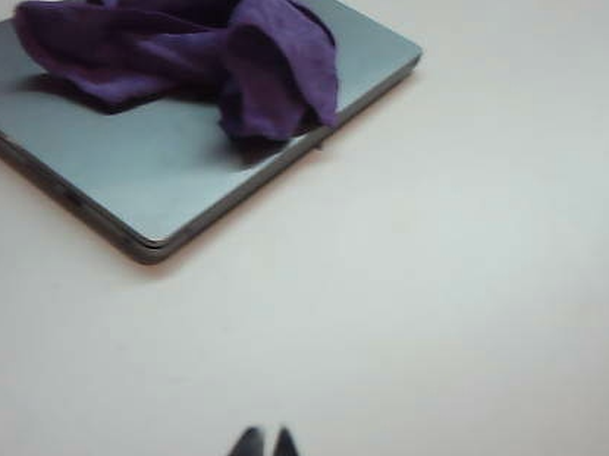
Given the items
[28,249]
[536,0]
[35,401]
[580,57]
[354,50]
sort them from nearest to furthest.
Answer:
[35,401], [28,249], [354,50], [580,57], [536,0]

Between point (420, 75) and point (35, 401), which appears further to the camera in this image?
point (420, 75)

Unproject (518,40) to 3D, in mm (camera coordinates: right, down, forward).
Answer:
(218, -191, 660)

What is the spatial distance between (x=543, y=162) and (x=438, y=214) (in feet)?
0.417

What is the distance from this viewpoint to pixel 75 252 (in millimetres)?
384

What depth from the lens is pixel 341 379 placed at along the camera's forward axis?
14.16 inches

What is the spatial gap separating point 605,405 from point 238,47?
0.990 ft

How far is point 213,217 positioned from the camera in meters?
0.410

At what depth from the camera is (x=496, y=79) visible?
59.9cm

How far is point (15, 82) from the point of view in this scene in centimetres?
44.2

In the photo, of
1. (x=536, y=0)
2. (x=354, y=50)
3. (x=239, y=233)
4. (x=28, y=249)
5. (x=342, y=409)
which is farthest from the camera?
(x=536, y=0)

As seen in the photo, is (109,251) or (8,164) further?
(8,164)

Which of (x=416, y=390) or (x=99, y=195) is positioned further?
(x=99, y=195)

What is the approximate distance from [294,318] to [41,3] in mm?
253

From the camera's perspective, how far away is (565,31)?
694mm

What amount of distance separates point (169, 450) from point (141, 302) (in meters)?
0.085

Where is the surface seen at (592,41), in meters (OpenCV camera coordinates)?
(0.306, -0.198, 0.690)

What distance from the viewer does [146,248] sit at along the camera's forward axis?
37.8 centimetres

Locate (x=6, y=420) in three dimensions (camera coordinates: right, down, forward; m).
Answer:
(-0.135, 0.087, 0.316)

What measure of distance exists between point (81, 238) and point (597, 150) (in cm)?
41.4

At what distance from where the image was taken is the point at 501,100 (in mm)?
577

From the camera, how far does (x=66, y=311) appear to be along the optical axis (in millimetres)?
358

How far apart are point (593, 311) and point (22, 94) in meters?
0.393
